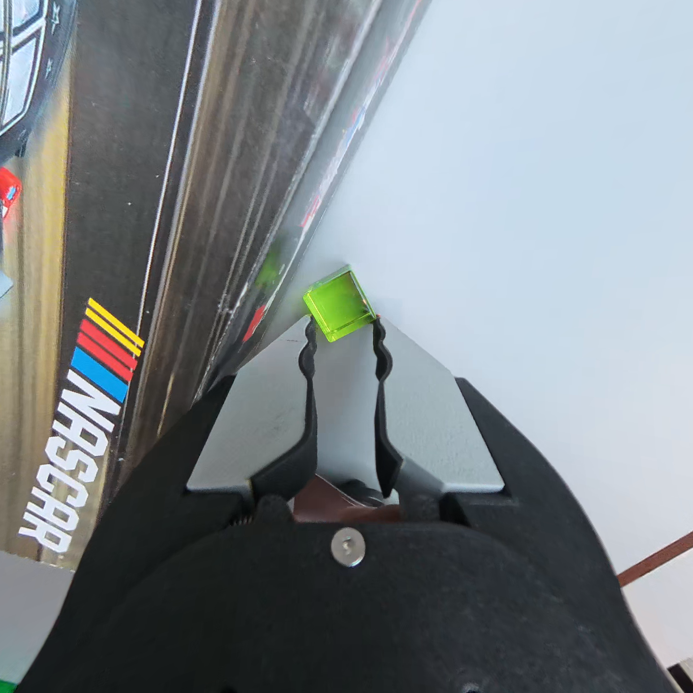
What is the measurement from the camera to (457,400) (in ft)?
0.28

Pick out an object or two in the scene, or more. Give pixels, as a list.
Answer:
- small clear green cube (340,304)

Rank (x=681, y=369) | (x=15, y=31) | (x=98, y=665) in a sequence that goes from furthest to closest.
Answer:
(x=681, y=369), (x=15, y=31), (x=98, y=665)

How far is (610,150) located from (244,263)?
166 mm

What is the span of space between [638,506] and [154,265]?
1.071 feet

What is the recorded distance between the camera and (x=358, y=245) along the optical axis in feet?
0.47

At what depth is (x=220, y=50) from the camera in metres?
0.06

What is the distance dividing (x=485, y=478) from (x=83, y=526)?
0.472 ft

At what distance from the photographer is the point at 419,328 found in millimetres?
160

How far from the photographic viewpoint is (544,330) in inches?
6.31

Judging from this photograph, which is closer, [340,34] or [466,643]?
[466,643]

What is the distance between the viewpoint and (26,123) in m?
0.07

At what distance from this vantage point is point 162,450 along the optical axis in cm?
7.0

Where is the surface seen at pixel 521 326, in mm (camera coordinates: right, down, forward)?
(96, -11, 159)

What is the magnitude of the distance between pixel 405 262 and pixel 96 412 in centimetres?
13.8

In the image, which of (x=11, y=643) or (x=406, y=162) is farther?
(x=11, y=643)

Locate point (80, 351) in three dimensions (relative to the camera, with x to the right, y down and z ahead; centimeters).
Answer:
(-8.1, 0.2, 8.8)

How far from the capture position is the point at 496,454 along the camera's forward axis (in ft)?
0.23
